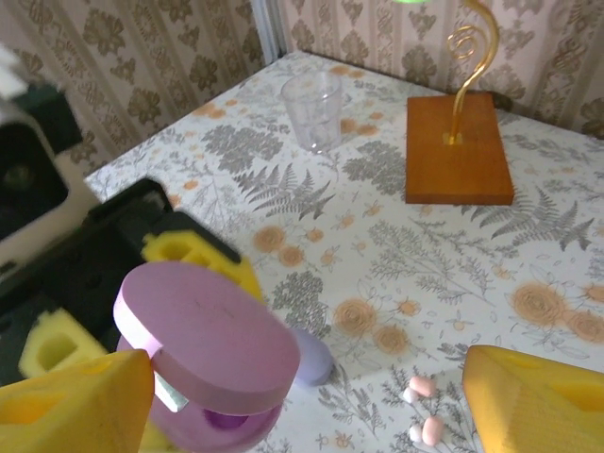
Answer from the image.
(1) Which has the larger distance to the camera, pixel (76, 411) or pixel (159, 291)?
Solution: Pixel (159, 291).
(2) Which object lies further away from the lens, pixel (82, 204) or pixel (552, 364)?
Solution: Pixel (82, 204).
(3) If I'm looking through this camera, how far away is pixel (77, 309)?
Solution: 14.7 centimetres.
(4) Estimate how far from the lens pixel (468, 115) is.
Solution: 51.9 centimetres.
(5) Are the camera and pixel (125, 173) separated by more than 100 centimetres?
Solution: No.
